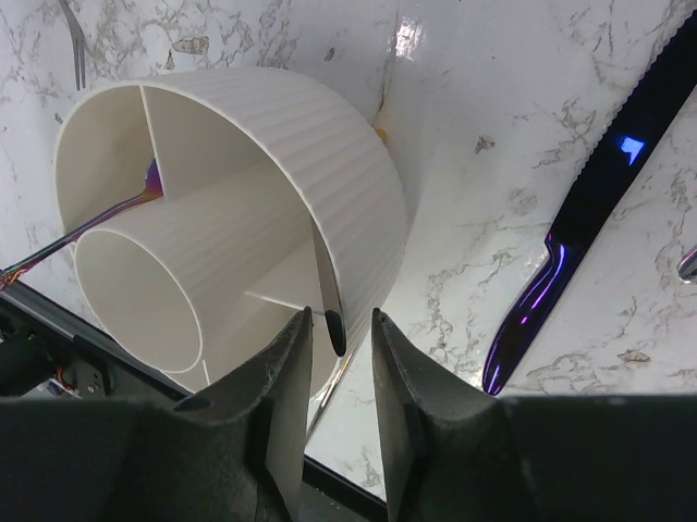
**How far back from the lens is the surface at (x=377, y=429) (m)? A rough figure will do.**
around 0.31 m

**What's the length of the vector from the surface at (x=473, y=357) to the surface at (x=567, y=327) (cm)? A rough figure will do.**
around 6 cm

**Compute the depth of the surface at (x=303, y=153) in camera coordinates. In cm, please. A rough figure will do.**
around 14 cm

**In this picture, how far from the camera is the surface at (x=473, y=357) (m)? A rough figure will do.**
around 0.25 m

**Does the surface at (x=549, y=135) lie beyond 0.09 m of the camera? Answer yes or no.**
yes

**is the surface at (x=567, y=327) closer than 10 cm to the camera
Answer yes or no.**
no

